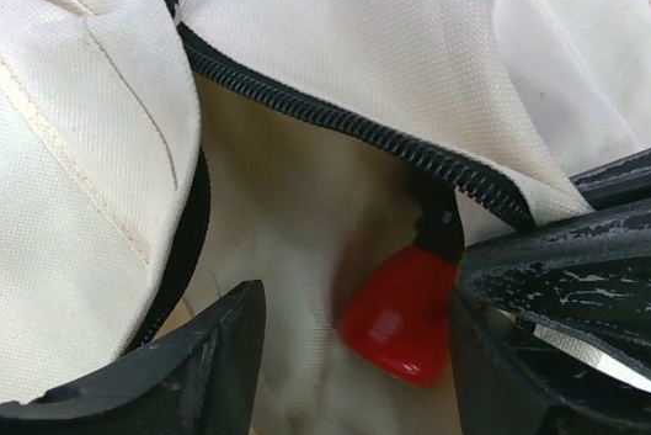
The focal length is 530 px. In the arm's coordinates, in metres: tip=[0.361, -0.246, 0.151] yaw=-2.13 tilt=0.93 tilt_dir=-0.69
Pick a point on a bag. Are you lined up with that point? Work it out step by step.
Bag: at (6, 157)
Where the gripper would land if lowered straight down: (338, 293)
Offset right in the image ≈ -0.092 m
Offset up in the image ≈ 0.038 m
Image right, in the arm's axes = (cos(yaw), sin(yaw)) = (cos(-2.13), sin(-2.13)) = (-0.531, -0.848)
Image up, in the arm's axes = (-sin(yaw), cos(yaw)) = (0.848, -0.531)
Move = offset right × image right + offset up × image up = -0.092 × (-0.531, -0.848) + 0.038 × (0.848, -0.531) = (0.081, 0.058) m
New position = tip + move = (0.361, -0.246) + (0.081, 0.058) = (0.442, -0.188) m
Distance to move = √(0.081² + 0.058²) = 0.100 m
Lined up (within 0.02 m)? 0.100 ≥ 0.02, so no
